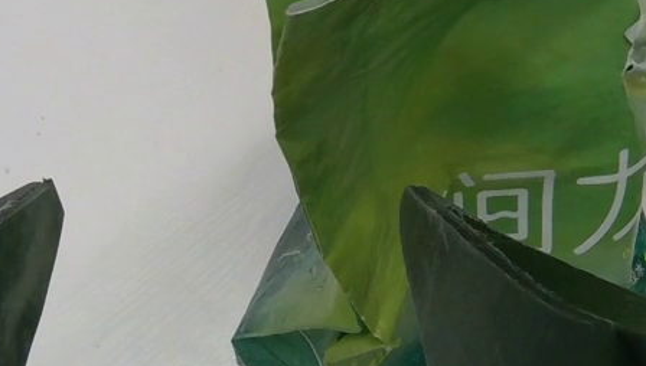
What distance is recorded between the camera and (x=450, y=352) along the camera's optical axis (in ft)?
0.39

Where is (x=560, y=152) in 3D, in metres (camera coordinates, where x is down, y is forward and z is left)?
(-0.010, 0.198, -0.071)

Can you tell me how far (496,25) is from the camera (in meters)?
0.17

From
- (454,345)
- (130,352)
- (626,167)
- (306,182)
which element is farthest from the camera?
(130,352)

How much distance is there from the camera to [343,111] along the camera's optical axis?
0.14m

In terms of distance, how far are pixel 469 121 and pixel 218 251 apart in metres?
0.24

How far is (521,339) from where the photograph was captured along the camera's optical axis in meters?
0.09

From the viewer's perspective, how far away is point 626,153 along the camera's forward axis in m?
0.20

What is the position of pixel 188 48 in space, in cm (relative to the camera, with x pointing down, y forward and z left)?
(-9.8, 44.2, 9.9)

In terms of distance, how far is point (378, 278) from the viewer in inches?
6.65

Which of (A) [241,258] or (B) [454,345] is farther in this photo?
(A) [241,258]

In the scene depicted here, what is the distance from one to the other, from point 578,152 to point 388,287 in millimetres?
76

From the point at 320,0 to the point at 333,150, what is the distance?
0.142ft

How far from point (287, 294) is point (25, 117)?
0.992 feet

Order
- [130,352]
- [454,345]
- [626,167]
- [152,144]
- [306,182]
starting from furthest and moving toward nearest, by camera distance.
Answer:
[152,144] > [130,352] > [626,167] > [306,182] > [454,345]

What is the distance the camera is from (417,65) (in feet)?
0.52

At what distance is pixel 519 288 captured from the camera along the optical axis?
3.50 inches

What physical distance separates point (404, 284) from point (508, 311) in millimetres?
85

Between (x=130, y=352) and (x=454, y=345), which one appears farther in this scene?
(x=130, y=352)

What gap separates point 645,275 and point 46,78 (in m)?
0.39

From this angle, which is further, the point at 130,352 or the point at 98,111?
the point at 98,111

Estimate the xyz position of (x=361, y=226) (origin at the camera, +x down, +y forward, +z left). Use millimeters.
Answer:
(11, 159, -9)

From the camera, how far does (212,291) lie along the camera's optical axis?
385mm
